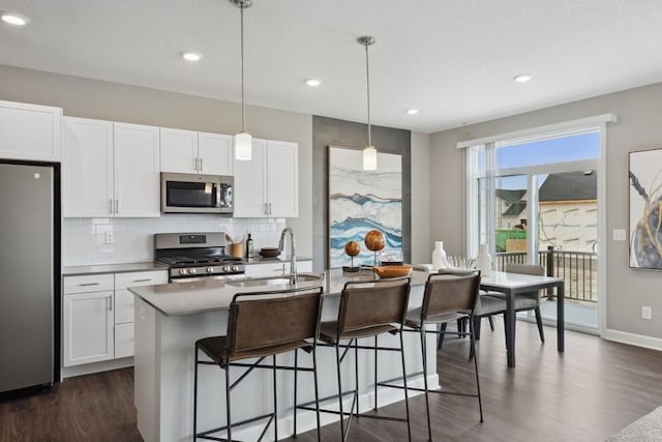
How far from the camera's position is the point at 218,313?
7.93 ft

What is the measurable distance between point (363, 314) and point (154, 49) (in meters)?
2.73

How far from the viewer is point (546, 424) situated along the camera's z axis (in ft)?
8.96

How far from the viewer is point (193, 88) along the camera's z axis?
449 centimetres

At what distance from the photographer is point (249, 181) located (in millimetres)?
4793

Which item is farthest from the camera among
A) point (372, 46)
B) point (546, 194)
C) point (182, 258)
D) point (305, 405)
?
point (546, 194)

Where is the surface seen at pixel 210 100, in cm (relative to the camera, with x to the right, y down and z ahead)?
(-136, -136, 484)

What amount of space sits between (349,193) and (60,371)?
3817mm

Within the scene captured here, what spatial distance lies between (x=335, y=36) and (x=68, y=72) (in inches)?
102

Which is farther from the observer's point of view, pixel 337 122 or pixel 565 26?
pixel 337 122

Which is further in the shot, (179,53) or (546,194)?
(546,194)

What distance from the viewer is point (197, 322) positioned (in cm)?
232

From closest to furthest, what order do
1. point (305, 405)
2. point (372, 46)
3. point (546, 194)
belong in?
point (305, 405)
point (372, 46)
point (546, 194)

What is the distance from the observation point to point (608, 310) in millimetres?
4715

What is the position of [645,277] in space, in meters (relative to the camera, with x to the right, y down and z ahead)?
(3.27, 0.59, 4.43)

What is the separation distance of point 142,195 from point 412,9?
2.95m

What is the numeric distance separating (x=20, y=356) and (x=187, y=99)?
9.45ft

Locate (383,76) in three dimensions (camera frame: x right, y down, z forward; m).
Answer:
(0.50, -1.40, 4.12)

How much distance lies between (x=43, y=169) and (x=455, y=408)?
11.8ft

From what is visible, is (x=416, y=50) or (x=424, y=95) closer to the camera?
(x=416, y=50)

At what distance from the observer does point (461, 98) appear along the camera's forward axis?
4.94 meters

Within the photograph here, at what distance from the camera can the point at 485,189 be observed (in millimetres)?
6051

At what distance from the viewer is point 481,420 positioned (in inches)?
110
